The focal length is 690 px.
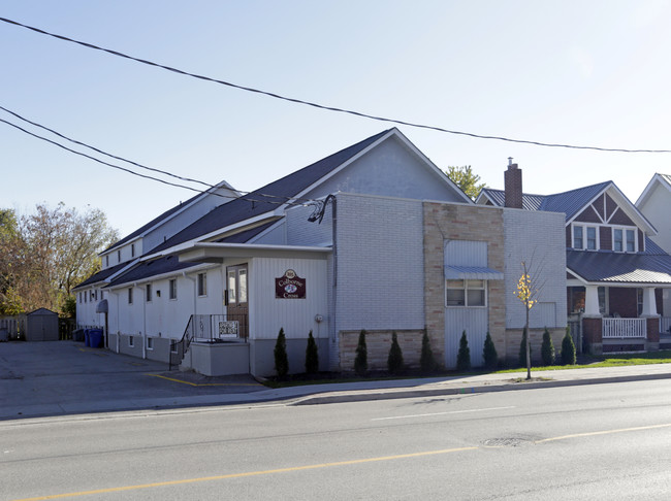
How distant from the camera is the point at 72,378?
20.6m

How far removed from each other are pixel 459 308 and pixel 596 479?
52.5ft

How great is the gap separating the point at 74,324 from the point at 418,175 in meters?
33.9

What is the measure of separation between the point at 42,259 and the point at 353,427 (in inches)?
2197

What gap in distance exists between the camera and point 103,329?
132 feet

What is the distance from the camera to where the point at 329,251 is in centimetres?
2097

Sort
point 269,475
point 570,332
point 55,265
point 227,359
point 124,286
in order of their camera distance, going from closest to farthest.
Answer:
point 269,475 → point 227,359 → point 570,332 → point 124,286 → point 55,265

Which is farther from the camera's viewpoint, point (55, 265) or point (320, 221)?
point (55, 265)

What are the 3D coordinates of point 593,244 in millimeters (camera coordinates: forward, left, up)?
(34344, -12898, 284)

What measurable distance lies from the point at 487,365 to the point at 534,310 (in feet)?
10.6

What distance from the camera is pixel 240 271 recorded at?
22.0 meters

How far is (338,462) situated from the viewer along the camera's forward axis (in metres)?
8.30

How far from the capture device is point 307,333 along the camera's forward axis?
21.0 meters

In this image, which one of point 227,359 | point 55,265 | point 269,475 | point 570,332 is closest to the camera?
point 269,475

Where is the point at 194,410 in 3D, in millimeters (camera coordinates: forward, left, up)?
(14320, 2942, -3352)

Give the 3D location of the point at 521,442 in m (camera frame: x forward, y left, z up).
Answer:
(9.46, -2.57, -2.66)

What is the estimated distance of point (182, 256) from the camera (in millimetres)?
22016

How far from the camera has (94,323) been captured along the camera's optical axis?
44.3 m

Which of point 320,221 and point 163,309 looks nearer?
point 320,221

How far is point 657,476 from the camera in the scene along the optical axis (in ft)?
24.1

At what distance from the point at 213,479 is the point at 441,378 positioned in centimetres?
1270

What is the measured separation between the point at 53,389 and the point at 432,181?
16.9 meters

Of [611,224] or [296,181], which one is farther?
[611,224]
